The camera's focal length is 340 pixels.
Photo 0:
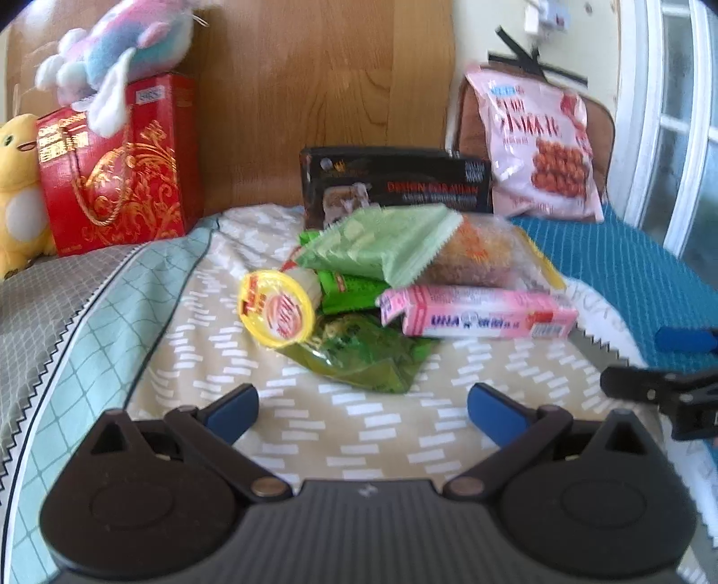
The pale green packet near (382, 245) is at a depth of 16.4 centimetres.
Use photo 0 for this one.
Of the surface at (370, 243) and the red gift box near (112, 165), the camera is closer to the surface at (370, 243).
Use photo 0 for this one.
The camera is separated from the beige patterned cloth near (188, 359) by 16.9 centimetres.
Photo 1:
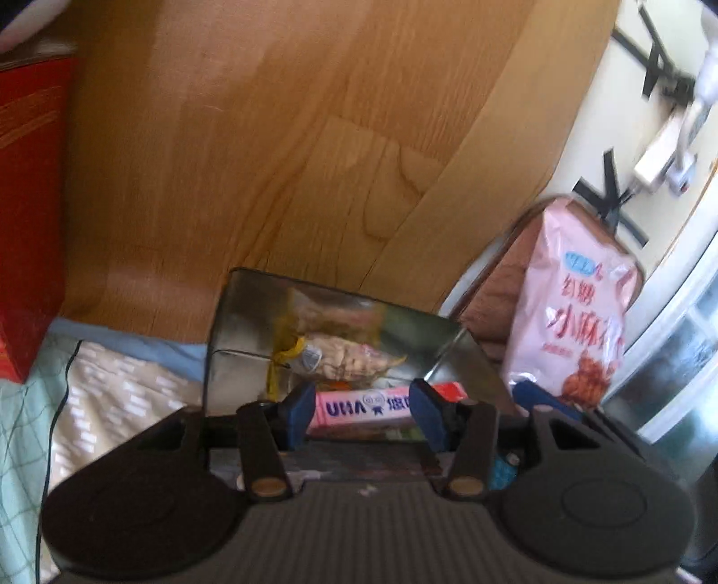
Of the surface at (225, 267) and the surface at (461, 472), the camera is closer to the surface at (461, 472).
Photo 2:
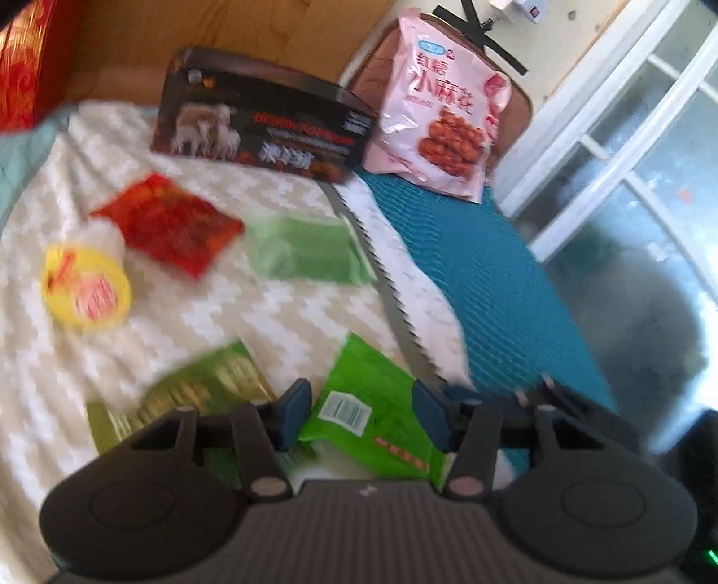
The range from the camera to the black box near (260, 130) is 24.6 centimetres.
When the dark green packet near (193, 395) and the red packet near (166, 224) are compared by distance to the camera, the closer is the dark green packet.
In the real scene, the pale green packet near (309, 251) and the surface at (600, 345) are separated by 55.3 centimetres, point to point.
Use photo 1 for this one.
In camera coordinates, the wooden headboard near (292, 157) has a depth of 19.5 centimetres.
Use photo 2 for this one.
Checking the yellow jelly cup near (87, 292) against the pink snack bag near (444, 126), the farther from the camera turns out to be the pink snack bag.
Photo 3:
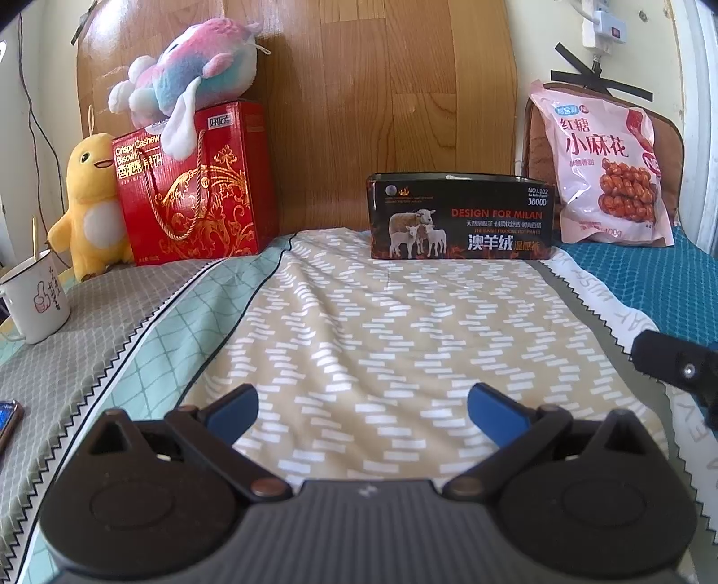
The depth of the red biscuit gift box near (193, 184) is 35.1 centimetres.
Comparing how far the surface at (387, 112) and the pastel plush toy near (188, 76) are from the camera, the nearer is the pastel plush toy near (188, 76).
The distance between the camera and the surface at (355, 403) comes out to 16.9 centimetres.
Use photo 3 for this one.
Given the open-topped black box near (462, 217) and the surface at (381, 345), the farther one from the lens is the open-topped black box near (462, 217).
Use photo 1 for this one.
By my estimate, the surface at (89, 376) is 16.1 centimetres from the camera.
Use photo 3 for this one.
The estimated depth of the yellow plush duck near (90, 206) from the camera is 33.2 centimetres.
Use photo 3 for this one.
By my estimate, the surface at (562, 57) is 33.5 centimetres from the camera.
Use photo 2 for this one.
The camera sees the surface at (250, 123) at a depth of 23.7 centimetres.
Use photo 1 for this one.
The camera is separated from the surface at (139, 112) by 14.4 centimetres.
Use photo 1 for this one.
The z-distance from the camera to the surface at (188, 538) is 4.1 centimetres.
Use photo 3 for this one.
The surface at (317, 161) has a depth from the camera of 43.9 centimetres.
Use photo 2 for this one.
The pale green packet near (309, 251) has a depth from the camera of 20.4 centimetres.
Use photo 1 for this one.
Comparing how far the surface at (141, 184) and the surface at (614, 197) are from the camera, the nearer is the surface at (141, 184).
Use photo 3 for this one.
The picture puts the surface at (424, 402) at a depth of 16.8 centimetres.
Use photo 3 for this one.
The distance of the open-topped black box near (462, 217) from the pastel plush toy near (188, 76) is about 33.4 centimetres.
